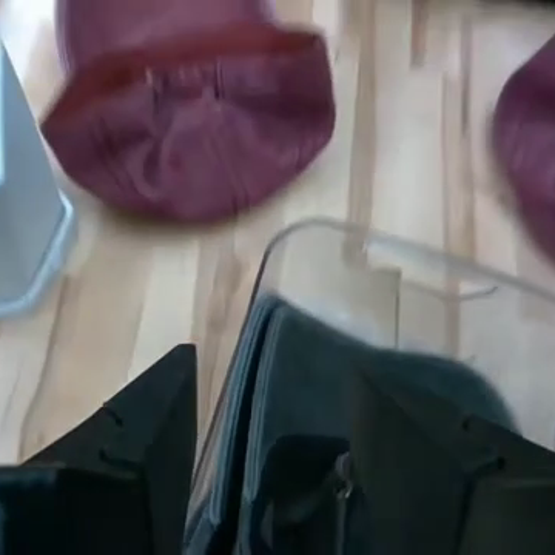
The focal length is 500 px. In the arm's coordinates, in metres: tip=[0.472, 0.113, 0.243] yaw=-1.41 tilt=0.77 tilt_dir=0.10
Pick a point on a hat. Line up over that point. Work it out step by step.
Hat: pixel (412, 392)
Where the gripper would land: (237, 445)
Error right in the image ≈ 0.020 m
Error up in the image ≈ -0.010 m (measured in the arm's xy plane; from this camera angle, the point appears above the landing spot)
Image right, in the arm's axes = (cos(yaw), sin(yaw)) = (cos(-1.41), sin(-1.41)) = (0.160, -0.987)
Image up, in the arm's axes = (-sin(yaw), cos(yaw)) = (0.987, 0.160)
Move = error right × image right + error up × image up = 0.020 × (0.160, -0.987) + (-0.010) × (0.987, 0.160) = (-0.007, -0.021) m
Goal = tip + move = (0.472, 0.113) + (-0.007, -0.021) = (0.465, 0.092) m
Distance to move = √((-0.007)² + (-0.021)²) = 0.022 m
Lined up before the move (within 0.02 m)? 0.022 ≥ 0.02, so no
